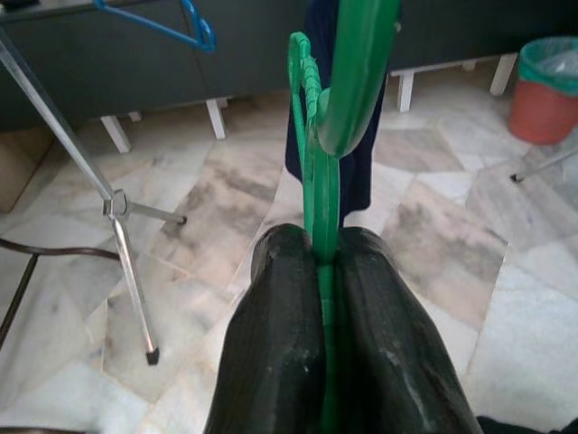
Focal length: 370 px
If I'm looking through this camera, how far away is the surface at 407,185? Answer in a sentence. Its depth is about 45.5 inches.
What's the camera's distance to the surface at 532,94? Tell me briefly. Around 44.8 inches.
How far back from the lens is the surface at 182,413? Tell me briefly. Looks like 30.0 inches.
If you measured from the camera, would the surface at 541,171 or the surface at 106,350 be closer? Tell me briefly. The surface at 106,350.
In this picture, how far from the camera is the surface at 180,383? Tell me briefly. Looks like 31.6 inches.
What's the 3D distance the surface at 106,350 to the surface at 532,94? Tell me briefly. Just about 55.8 inches.
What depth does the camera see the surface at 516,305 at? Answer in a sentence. It's 33.7 inches away.
